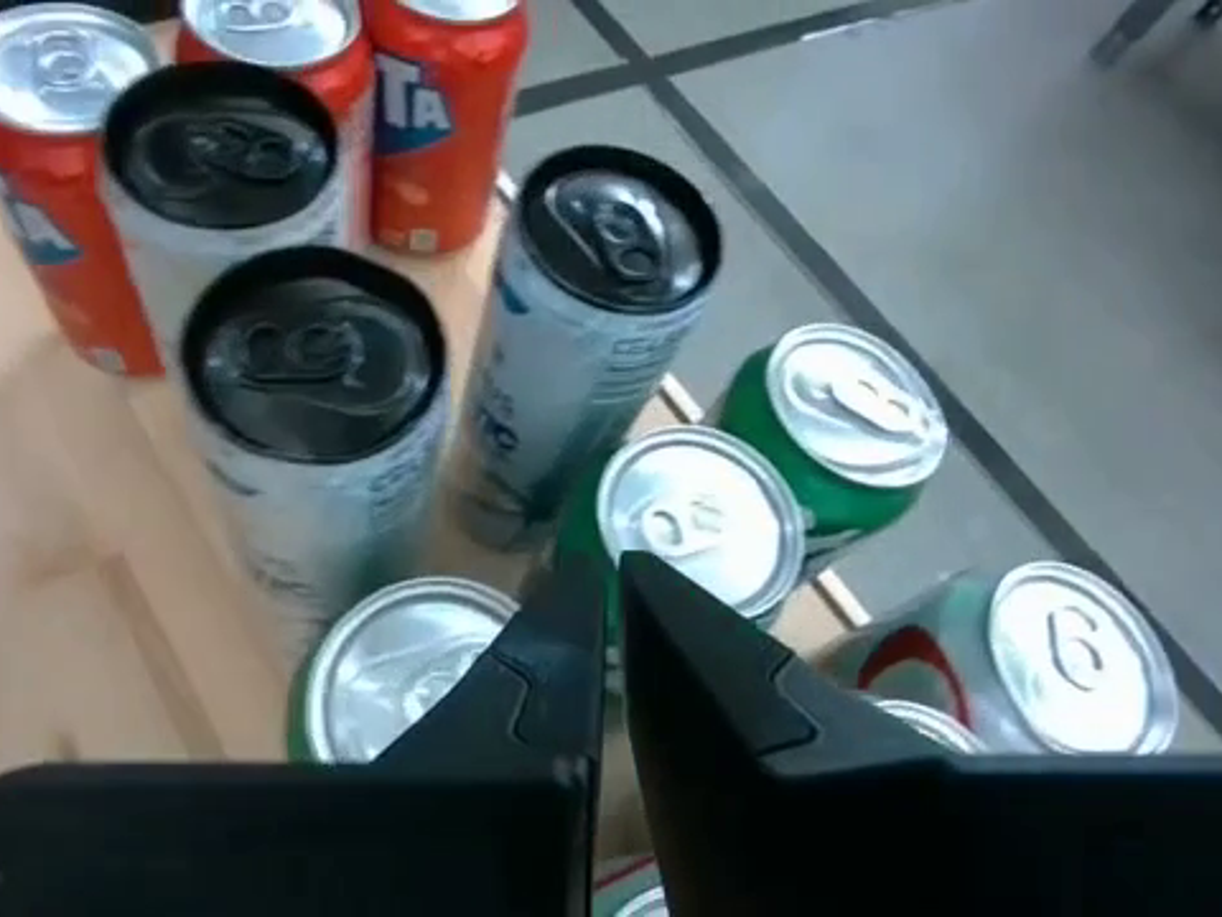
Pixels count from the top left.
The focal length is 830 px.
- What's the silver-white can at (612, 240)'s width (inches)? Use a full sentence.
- Side to side, the width of the silver-white can at (612, 240) is about 1.9 in.
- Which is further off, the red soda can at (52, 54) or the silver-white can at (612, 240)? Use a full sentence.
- Out of the red soda can at (52, 54) and the silver-white can at (612, 240), the one further from the camera is the red soda can.
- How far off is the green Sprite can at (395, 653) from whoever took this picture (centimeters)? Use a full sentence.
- The z-distance from the camera to the green Sprite can at (395, 653) is 17.6 cm.
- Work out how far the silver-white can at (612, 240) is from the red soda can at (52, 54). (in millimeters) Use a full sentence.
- Going straight from the silver-white can at (612, 240) to the red soda can at (52, 54) covers 174 mm.
